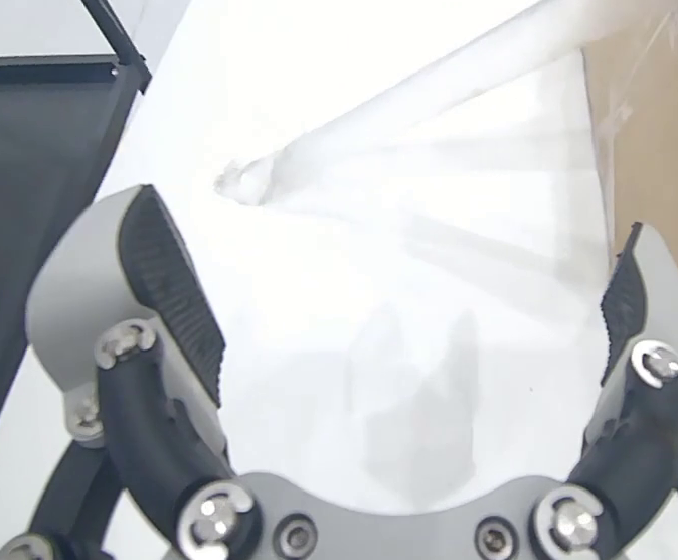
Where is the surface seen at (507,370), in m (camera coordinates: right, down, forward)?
(0.084, 0.045, 0.242)

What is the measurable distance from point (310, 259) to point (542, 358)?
0.133m

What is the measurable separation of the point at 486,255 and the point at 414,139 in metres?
0.090

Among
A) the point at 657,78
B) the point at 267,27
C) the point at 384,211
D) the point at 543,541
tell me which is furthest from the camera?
the point at 267,27

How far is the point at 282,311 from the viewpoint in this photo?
26.6 centimetres

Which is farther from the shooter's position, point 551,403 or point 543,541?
point 551,403

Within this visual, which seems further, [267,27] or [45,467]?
[267,27]

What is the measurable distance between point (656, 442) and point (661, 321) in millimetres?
28

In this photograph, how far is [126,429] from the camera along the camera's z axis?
0.077 meters

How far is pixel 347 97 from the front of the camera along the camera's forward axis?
0.316 metres

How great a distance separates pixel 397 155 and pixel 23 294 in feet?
1.404

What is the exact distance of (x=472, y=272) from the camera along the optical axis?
0.261 m

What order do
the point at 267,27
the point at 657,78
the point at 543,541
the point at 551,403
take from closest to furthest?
the point at 543,541 → the point at 657,78 → the point at 551,403 → the point at 267,27

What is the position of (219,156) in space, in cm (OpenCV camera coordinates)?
(-7.6, -7.9, 30.7)

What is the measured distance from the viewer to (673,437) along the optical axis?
0.073 m

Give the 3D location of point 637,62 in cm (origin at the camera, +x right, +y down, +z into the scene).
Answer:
(15.1, -10.9, 21.5)

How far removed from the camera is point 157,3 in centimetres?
129.3

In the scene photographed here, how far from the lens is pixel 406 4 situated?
1.126ft

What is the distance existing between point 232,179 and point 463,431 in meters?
0.192

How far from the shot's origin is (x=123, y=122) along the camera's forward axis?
2.049ft

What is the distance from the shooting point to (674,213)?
0.583 feet

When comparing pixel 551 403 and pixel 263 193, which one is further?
pixel 263 193

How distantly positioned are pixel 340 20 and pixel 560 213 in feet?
0.720
